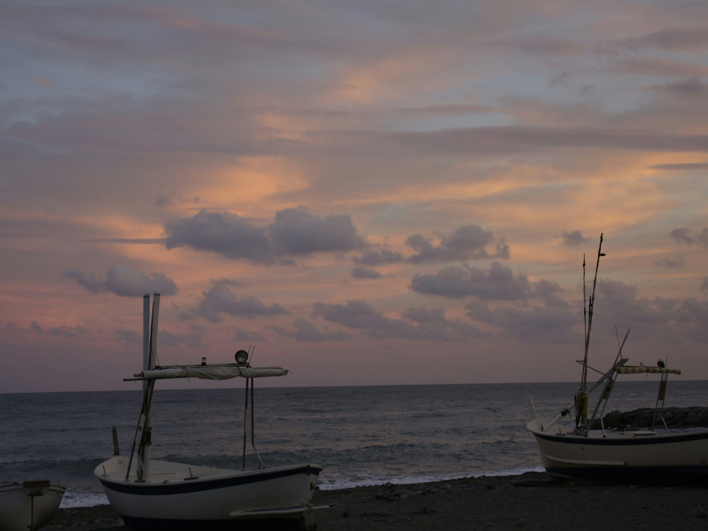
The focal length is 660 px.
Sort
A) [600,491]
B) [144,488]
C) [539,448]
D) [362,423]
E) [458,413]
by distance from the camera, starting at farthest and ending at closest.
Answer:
1. [458,413]
2. [362,423]
3. [539,448]
4. [600,491]
5. [144,488]

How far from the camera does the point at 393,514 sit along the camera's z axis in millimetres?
15623

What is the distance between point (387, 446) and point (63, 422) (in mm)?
41608

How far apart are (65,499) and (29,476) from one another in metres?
8.77

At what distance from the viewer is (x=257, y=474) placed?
11.6 meters

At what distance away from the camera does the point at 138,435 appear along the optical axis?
46.4 ft

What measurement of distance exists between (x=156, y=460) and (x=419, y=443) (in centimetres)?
2412

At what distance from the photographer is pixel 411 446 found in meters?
36.9

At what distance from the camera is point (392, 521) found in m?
14.7

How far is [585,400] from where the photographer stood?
19485 millimetres

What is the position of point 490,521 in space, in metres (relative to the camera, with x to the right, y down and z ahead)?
(2.93, 5.52, 14.20)

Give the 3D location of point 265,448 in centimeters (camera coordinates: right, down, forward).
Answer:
(-516, 1065, 3795)

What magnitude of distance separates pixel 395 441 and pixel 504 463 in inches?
428

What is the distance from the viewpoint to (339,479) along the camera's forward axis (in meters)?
26.0

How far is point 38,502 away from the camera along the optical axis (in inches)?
555

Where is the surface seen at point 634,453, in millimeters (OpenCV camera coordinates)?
(7463, 5022, 17706)

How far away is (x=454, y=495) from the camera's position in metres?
18.5

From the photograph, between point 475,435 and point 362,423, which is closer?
point 475,435

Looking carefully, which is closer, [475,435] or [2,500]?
[2,500]

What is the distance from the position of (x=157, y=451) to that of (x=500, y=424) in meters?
28.5

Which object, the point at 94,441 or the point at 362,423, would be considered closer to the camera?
the point at 94,441

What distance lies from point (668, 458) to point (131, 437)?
1727 inches

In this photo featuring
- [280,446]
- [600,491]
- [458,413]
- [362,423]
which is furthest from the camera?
[458,413]
